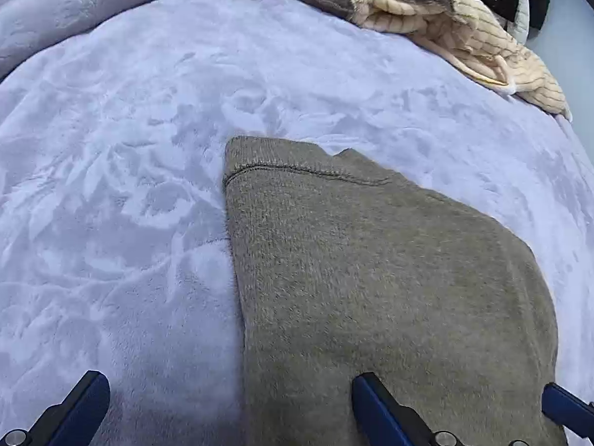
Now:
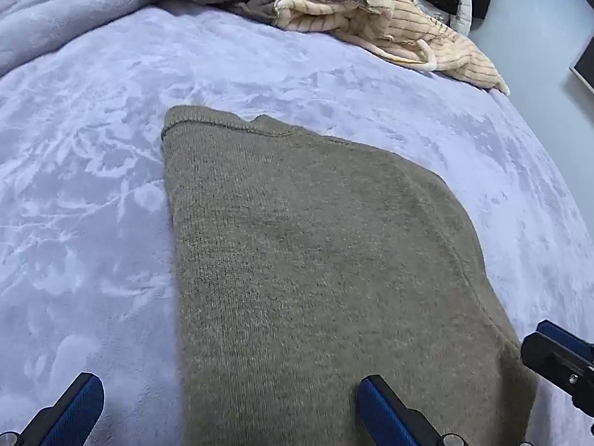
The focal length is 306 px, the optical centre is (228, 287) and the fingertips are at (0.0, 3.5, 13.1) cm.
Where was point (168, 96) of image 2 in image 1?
[234, 108]
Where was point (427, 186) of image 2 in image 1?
[523, 271]
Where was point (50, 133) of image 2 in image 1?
[76, 147]
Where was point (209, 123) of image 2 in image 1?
[288, 169]
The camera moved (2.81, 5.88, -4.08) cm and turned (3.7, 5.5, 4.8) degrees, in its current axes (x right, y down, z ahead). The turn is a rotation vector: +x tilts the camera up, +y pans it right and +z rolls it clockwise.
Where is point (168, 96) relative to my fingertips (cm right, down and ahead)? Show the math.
In image 1: (234, 108)
Lens distortion: too large to triangulate
Estimated depth ≈ 22.0 cm
Right of the camera ≈ -5.1 cm
Down from the camera ≈ -16.3 cm
From the fingertips = (right, down, depth) - fingertips = (-5.1, -16.3, 22.0) - (0.0, 3.5, 13.1) = (-5.1, -19.8, 8.9) cm
Between the fingers? no
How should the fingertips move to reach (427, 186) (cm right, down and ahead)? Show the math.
In image 1: (523, 271)
Lens distortion: too large to triangulate
Estimated depth ≈ 18.5 cm
Right of the camera ≈ 14.9 cm
Down from the camera ≈ -7.6 cm
From the fingertips = (right, down, depth) - fingertips = (14.9, -7.6, 18.5) - (0.0, 3.5, 13.1) = (14.9, -11.1, 5.4) cm
Between the fingers? no
